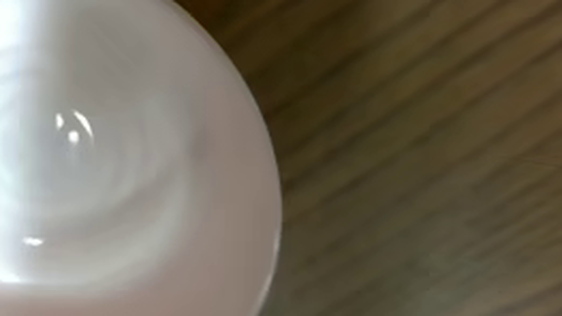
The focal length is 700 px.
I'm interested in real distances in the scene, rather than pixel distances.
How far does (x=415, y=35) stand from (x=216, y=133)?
0.058m

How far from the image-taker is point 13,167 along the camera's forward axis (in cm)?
18.5

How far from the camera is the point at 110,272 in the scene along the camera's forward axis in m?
0.200

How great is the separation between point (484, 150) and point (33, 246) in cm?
13.0

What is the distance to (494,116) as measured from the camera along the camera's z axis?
201mm

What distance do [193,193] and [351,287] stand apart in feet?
0.182

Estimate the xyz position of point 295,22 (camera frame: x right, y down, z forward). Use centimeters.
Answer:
(0.3, -3.6, 18.4)

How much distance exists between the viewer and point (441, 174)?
20.5cm

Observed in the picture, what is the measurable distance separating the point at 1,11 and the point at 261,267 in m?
0.094

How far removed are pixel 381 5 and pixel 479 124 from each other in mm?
44

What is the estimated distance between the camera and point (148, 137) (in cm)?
18.9

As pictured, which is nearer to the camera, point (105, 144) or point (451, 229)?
point (105, 144)

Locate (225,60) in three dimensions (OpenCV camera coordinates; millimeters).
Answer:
(-15, -26, 184)

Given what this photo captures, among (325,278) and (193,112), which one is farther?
(325,278)

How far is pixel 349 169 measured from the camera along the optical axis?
0.201 m

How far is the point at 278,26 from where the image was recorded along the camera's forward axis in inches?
7.24

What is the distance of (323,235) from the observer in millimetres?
207

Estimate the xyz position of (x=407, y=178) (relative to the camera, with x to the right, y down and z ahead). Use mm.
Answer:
(34, 5, 204)

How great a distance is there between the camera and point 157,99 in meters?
0.186

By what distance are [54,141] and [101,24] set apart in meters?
0.036
